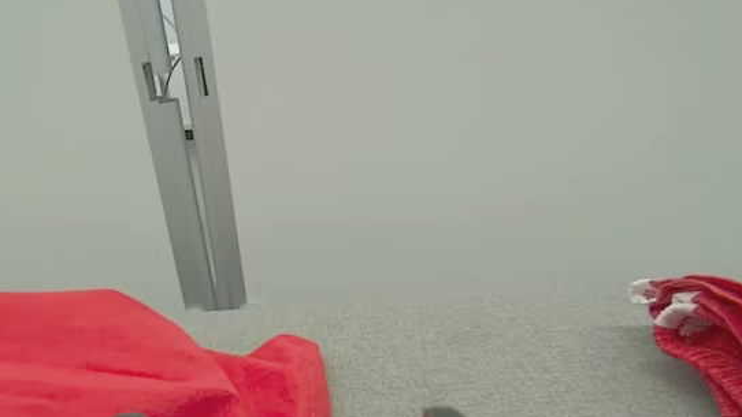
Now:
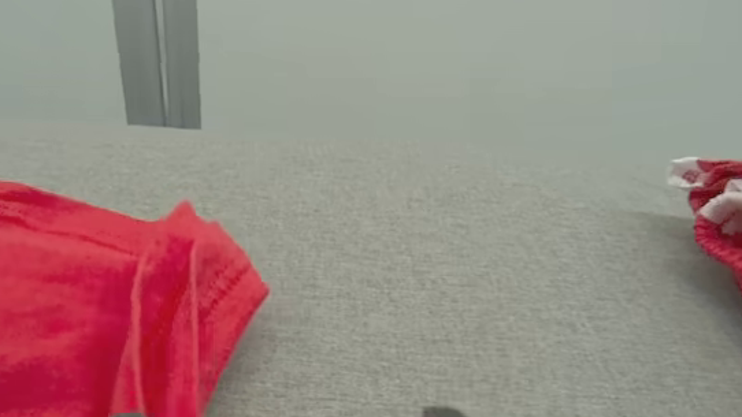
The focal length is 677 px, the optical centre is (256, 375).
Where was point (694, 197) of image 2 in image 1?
[652, 310]
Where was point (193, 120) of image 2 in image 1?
[240, 299]
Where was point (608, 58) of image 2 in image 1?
[589, 193]
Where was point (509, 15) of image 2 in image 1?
[495, 174]
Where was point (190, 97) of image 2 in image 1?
[236, 281]
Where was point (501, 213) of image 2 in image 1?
[500, 344]
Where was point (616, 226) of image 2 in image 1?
[598, 340]
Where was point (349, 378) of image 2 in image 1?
out of view
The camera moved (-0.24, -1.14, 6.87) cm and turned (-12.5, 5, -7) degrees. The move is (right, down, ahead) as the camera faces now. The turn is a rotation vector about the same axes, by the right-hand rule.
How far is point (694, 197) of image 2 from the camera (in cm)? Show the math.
Match in image 1: (652, 310)
Lens distortion: small
Corrected for the turn = (652, 310) rotated by (12.5, -5, 7) degrees = (603, 208)
Parallax in x = 603 - 694 = -91 px
Pixels from centre = 603 - 256 = 347 px
Depth = (focal length × move right - pixels from centre × move ahead) / parallax = (677 × (-0.24) - 347 × 6.87) / (-91) = (-162.48 - 2383.89) / (-91) = -2546.37 / (-91) = 28.0 cm
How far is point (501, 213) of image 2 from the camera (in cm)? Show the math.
Match in image 1: (500, 344)
Lens distortion: small
Corrected for the turn = (500, 344) rotated by (12.5, -5, 7) degrees = (452, 222)
Parallax in x = 452 - 501 = -49 px
Pixels from centre = 452 - 256 = 196 px
Depth = (focal length × move right - pixels from centre × move ahead) / parallax = (677 × (-0.24) - 196 × 6.87) / (-49) = (-162.48 - 1346.52) / (-49) = -1509 / (-49) = 30.8 cm
